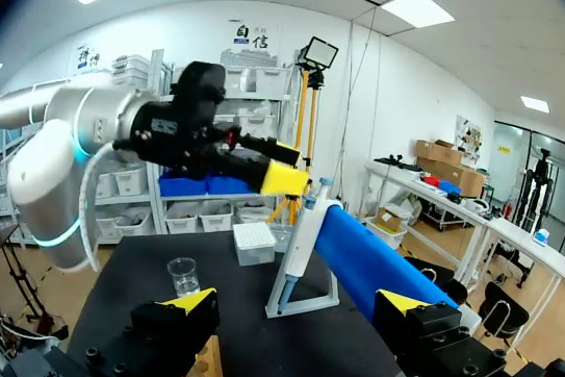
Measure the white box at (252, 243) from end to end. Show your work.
Actual span ≈ 11.0 cm
Opposite edges: (235, 246), (275, 240)
Span in pixels = √((275 − 235)² + (246 − 240)²) = 40 px
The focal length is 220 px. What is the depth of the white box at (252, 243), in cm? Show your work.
Depth = focal length × actual span ÷ span in pixels = 220 × 11.0 ÷ 40 = 60.5 cm
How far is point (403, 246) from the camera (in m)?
2.28
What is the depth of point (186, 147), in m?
0.18
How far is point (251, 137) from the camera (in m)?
0.26
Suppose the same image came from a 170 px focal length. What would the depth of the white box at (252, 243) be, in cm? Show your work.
Depth = focal length × actual span ÷ span in pixels = 170 × 11.0 ÷ 40 = 46.8 cm
